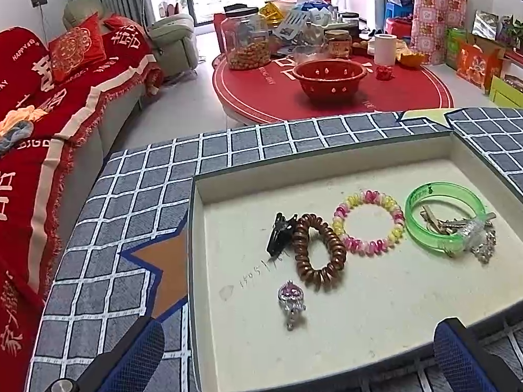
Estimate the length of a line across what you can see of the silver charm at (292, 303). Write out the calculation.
True size ≈ 2.9 cm
Opposite edges: (286, 282), (298, 320)
Apparent size = √((298 − 286)² + (320 − 282)²) = 40 px
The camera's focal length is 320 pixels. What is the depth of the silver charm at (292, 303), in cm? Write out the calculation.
Depth = focal length × true size ÷ apparent size = 320 × 2.9 ÷ 40 = 23.2 cm
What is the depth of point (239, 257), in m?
0.267
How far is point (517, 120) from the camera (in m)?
0.422
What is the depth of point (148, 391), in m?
0.189
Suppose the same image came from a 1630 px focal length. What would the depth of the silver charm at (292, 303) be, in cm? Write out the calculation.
Depth = focal length × true size ÷ apparent size = 1630 × 2.9 ÷ 40 = 118.2 cm
